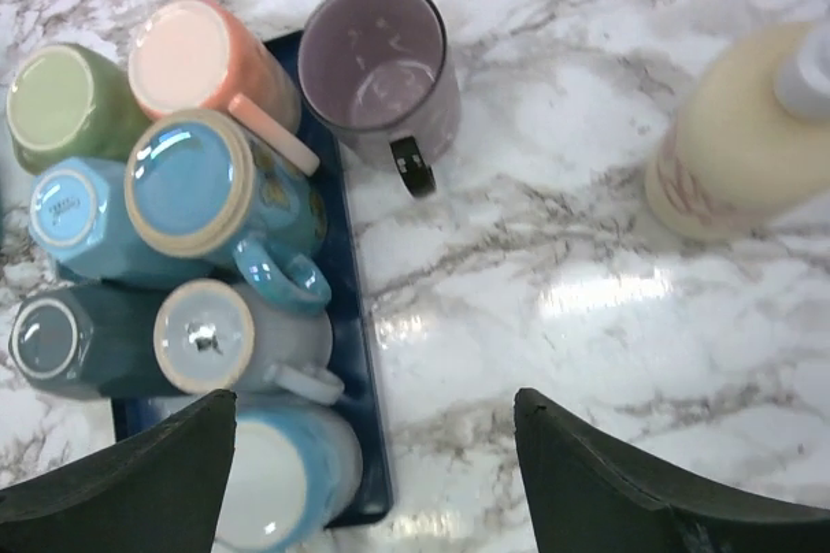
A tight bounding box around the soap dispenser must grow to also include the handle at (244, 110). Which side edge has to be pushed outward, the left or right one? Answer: Left.
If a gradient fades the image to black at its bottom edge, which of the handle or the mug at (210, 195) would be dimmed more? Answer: The mug.
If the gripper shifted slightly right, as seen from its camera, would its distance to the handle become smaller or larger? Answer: Larger.
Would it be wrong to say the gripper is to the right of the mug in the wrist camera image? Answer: No.
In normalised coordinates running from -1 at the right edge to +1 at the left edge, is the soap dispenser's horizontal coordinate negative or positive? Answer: Negative.
